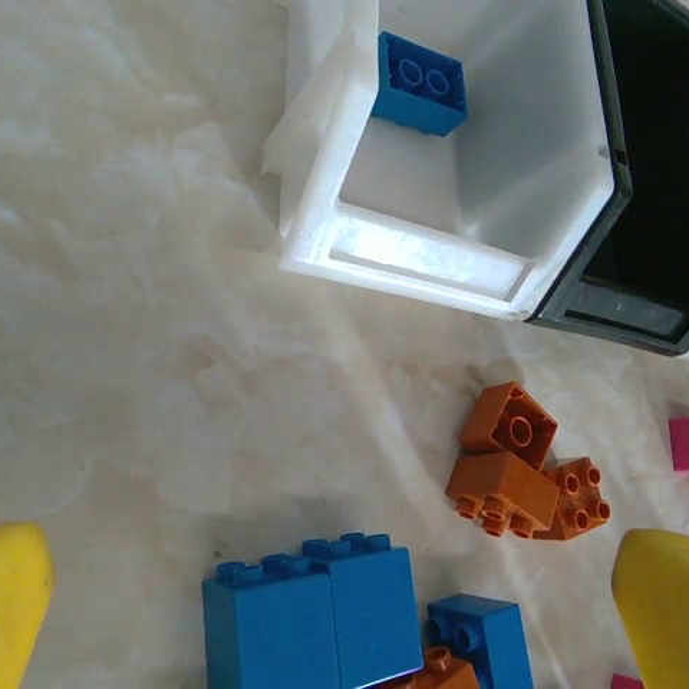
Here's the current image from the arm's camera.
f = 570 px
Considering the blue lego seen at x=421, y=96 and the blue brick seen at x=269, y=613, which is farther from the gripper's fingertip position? the blue lego
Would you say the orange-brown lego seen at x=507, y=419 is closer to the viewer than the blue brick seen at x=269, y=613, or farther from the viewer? farther
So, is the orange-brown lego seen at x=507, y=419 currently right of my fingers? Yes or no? yes
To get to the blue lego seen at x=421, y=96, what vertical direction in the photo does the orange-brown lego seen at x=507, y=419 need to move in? up
